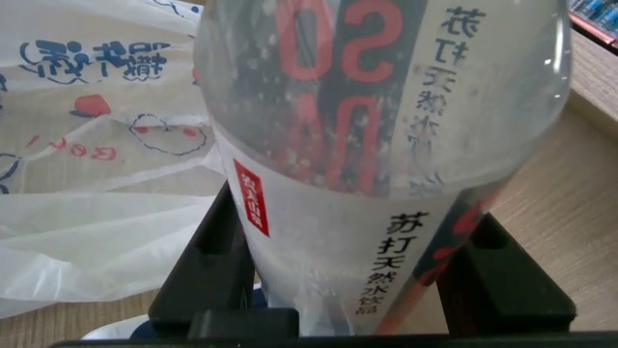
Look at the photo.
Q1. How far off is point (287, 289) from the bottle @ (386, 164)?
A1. 4.8 centimeters.

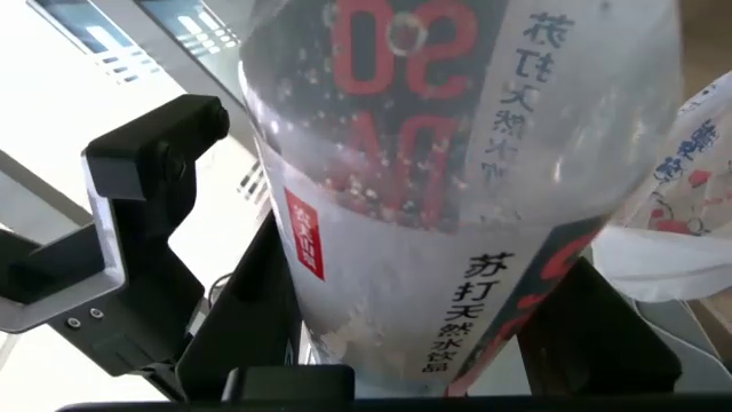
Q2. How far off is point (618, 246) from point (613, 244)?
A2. 0.6 centimeters.

